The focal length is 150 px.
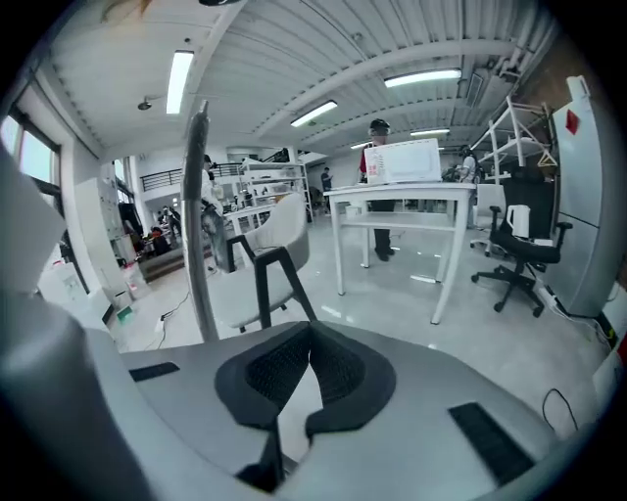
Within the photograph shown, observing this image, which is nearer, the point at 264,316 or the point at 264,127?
the point at 264,316

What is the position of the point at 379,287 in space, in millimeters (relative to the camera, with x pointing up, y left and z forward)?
(-338, -578, 1173)

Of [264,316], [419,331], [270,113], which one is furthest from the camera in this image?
[270,113]

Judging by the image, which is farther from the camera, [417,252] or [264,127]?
[264,127]

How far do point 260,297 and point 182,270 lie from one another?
9.081ft

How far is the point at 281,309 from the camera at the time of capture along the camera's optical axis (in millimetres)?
1097

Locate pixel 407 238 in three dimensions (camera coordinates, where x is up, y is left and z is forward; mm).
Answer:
(156, -1541, 2146)

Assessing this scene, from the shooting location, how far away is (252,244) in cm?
85.1

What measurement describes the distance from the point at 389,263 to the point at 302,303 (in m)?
1.29

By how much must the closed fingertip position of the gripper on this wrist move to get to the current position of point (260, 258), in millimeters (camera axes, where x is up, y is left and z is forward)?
(20, 147, 315)

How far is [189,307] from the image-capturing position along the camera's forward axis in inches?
45.87

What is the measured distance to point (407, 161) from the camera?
28.30 inches

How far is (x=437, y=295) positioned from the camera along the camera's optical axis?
3.007ft

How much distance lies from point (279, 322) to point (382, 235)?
139.7 centimetres

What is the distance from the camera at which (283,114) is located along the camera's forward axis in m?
2.62

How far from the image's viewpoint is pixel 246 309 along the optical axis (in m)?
0.49

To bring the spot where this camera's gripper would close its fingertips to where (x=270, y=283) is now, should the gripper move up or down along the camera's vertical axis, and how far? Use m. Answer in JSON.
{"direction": "down", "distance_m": 0.109}

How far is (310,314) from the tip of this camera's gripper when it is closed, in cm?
55.8

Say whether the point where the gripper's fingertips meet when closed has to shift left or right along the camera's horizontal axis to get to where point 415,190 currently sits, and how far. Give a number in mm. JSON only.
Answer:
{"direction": "right", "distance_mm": 491}

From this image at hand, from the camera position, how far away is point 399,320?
2.668 ft

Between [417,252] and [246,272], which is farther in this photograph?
[417,252]

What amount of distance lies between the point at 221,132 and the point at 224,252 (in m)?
3.48

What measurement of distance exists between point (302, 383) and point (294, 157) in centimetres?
561.9

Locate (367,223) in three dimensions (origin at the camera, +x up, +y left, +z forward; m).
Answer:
(0.153, -0.350, 0.884)

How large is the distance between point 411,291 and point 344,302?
569 millimetres

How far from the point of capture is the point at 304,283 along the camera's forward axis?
4.667ft

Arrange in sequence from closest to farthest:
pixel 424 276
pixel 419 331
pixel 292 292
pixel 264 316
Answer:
pixel 264 316 → pixel 292 292 → pixel 419 331 → pixel 424 276
